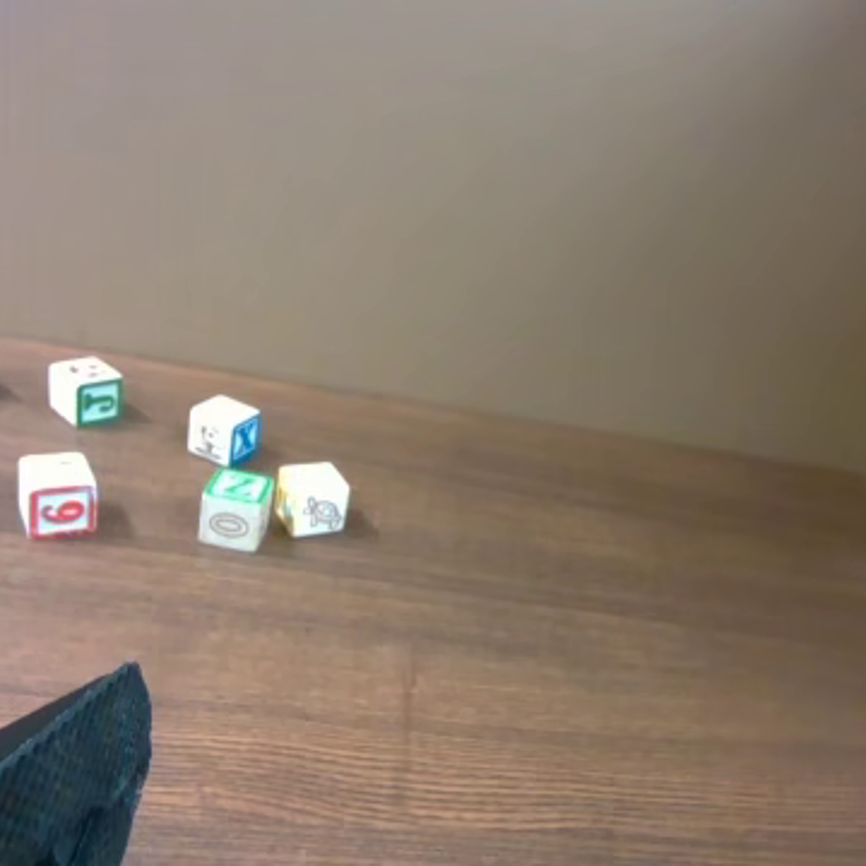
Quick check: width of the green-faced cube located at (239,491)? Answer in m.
0.033 meters

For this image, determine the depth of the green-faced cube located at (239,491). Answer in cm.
40.3 centimeters

